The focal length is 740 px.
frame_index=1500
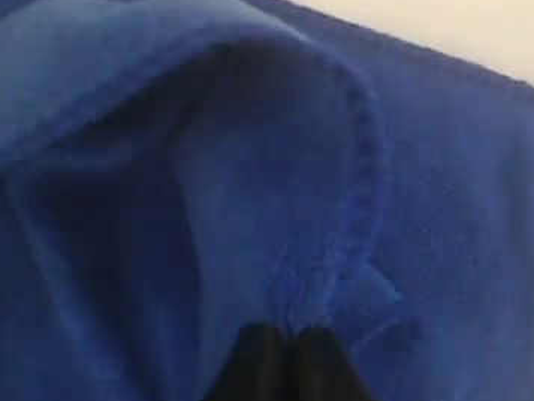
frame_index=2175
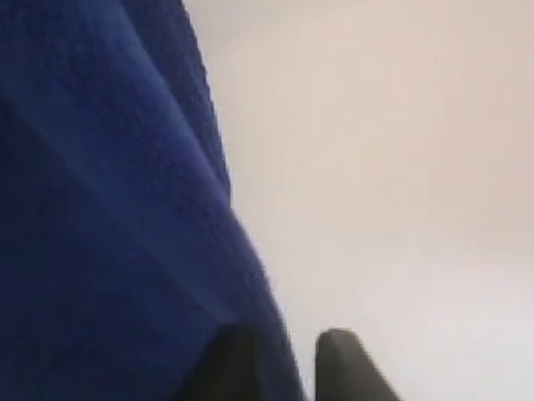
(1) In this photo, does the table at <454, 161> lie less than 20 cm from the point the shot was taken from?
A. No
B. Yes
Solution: A
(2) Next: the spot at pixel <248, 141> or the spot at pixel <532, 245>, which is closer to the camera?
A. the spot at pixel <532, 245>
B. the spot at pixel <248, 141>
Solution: B
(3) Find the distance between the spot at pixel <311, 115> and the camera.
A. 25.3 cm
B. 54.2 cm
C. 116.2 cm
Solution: A
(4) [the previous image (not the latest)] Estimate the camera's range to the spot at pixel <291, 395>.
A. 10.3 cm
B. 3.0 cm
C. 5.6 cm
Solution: A
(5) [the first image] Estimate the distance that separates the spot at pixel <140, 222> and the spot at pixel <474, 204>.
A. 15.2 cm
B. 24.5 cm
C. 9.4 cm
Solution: C
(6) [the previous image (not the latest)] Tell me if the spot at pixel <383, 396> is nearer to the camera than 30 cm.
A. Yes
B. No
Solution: A
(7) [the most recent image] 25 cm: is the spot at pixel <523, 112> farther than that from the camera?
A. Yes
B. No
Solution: A
